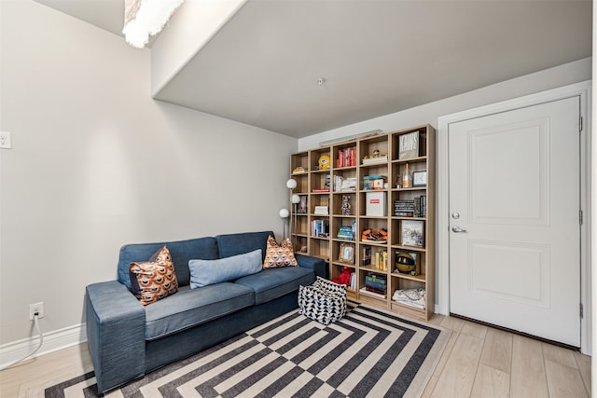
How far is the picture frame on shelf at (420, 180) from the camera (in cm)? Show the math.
Edges: (419, 170), (419, 187)
Actual span ~ 17.4 cm
Apparent span = 187 - 170 = 17 px
Focal length ~ 240 px
Depth = focal length * actual span / apparent span = 240 * 17.4 / 17 = 245.6 cm
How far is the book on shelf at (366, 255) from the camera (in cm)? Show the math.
Edges: (366, 245), (366, 265)
Actual span ~ 24.7 cm
Apparent span = 265 - 245 = 20 px
Depth = focal length * actual span / apparent span = 240 * 24.7 / 20 = 296.4 cm
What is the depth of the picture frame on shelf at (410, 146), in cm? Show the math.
Edges: (409, 132), (409, 159)
Actual span ~ 28.4 cm
Apparent span = 159 - 132 = 27 px
Depth = focal length * actual span / apparent span = 240 * 28.4 / 27 = 252.4 cm
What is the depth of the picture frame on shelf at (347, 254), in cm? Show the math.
Edges: (346, 243), (346, 262)
Actual span ~ 25.8 cm
Apparent span = 262 - 243 = 19 px
Depth = focal length * actual span / apparent span = 240 * 25.8 / 19 = 325.9 cm
